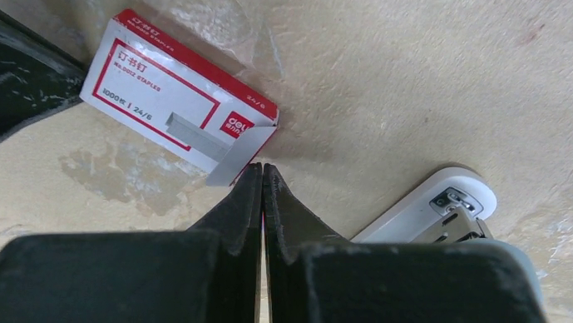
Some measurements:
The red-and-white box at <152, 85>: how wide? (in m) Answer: About 0.038 metres, judging by the image.
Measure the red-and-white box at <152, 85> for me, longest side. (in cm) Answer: close to 6.9 centimetres
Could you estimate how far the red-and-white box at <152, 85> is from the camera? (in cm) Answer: Roughly 13.3 centimetres.
